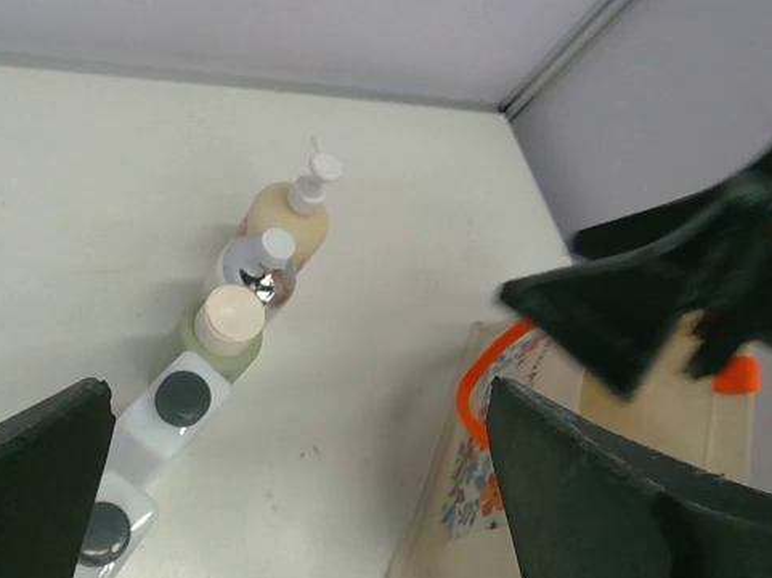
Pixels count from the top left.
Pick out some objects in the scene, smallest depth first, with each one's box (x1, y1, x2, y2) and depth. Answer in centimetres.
- clear bottle with black cap: [108, 352, 230, 486], 40.8 cm
- bottle with beige cap: [157, 284, 265, 382], 46.6 cm
- clear pump bottle: [207, 228, 297, 321], 51.7 cm
- beige pump bottle: [239, 149, 342, 271], 56.9 cm

